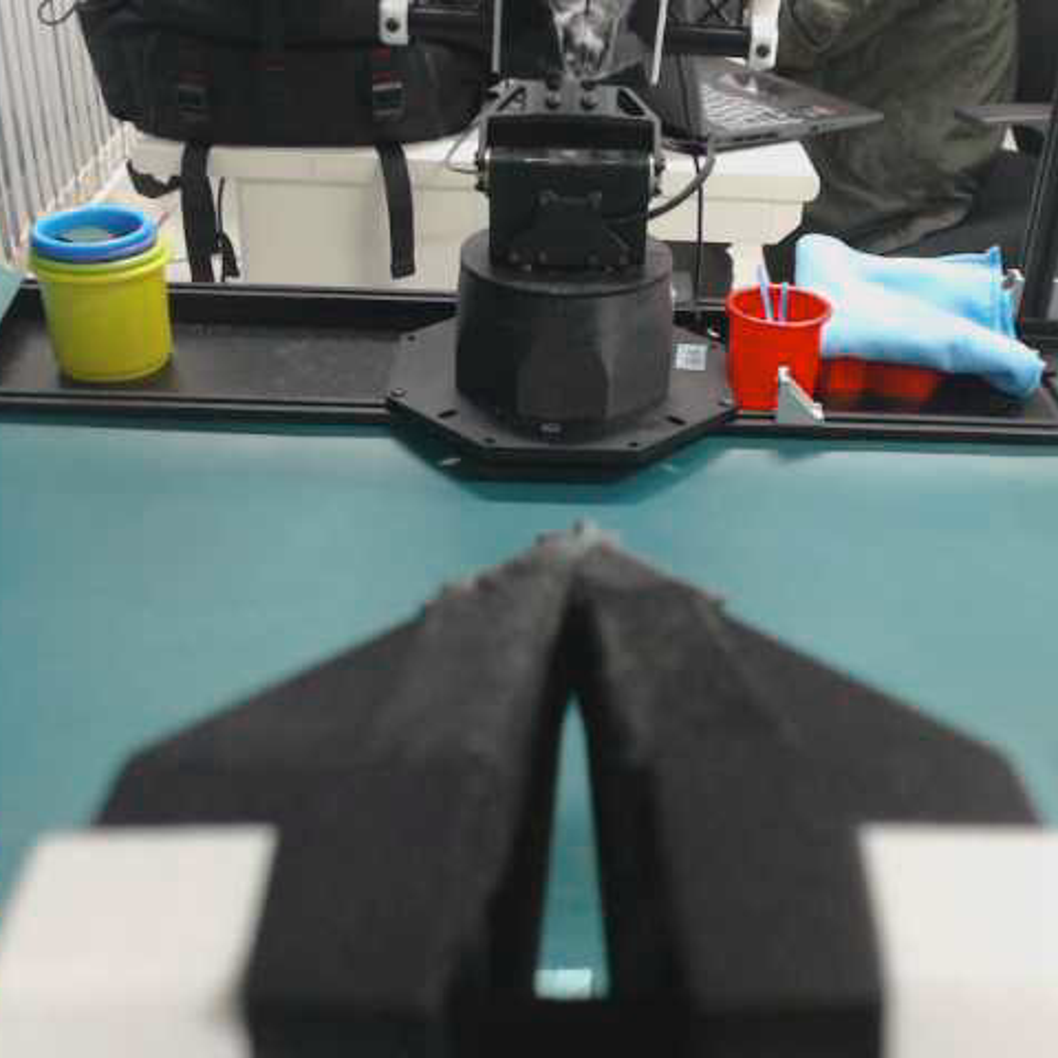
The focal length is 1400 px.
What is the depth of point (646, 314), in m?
0.764
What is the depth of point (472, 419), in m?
0.787
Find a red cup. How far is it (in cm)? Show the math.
Pixel: (776, 347)
Endpoints: (728, 347), (821, 347)
Size in the image = 821 − 728 = 93 px
Physical size ≈ 5.5 cm
Distance from the camera = focal length × physical size / size in the image = 1400 × 5.5 / 93 = 82.8 cm
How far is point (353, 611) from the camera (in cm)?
66.4
